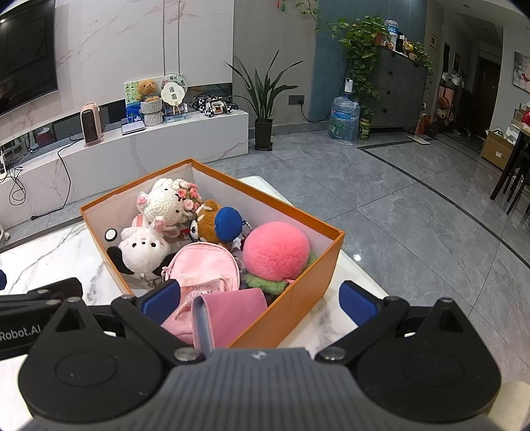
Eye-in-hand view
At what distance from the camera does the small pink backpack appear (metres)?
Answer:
About 0.285 meters.
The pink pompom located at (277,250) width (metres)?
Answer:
About 0.078 meters.
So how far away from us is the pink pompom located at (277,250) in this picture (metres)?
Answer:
About 0.280 meters.
